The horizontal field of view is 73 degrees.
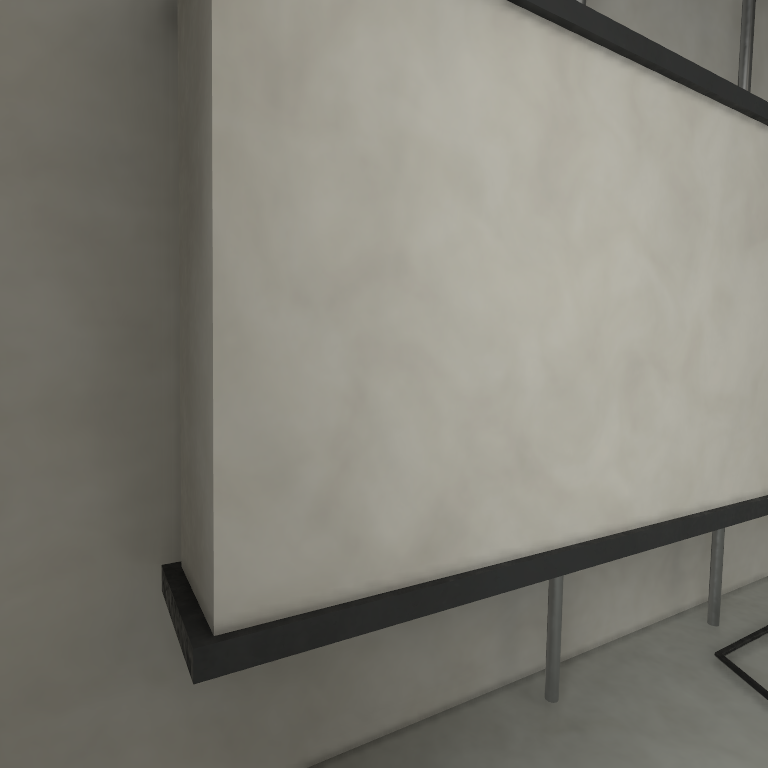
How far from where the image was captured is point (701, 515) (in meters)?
2.12

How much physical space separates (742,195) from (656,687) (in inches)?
88.06

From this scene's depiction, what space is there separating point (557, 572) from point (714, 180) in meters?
1.65

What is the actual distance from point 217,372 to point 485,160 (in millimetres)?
956

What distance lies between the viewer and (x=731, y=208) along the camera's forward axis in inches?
84.30

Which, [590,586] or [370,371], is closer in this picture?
[370,371]

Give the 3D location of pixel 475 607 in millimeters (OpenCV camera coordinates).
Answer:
(406, 991, 2299)

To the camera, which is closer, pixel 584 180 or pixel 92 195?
pixel 92 195

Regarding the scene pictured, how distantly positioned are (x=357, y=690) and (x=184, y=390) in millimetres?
1380

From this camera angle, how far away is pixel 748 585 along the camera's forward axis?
3531 mm

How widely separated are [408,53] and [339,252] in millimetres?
556

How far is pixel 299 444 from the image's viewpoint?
4.076ft

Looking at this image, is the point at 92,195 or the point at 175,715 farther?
the point at 175,715

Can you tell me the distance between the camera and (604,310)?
1.78m

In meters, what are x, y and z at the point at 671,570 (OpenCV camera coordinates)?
(1.700, 1.103, 3.067)

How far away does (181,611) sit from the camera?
4.178 ft

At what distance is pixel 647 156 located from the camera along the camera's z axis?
1842 mm

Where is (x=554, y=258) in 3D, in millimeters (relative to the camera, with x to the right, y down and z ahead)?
(539, -396, 1639)

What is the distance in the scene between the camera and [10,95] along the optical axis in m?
1.36

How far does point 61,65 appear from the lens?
1412 millimetres

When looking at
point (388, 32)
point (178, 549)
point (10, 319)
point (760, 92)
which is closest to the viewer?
point (388, 32)

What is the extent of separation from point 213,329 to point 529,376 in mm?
962

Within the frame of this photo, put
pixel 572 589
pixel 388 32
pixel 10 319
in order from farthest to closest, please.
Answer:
pixel 572 589 > pixel 10 319 > pixel 388 32
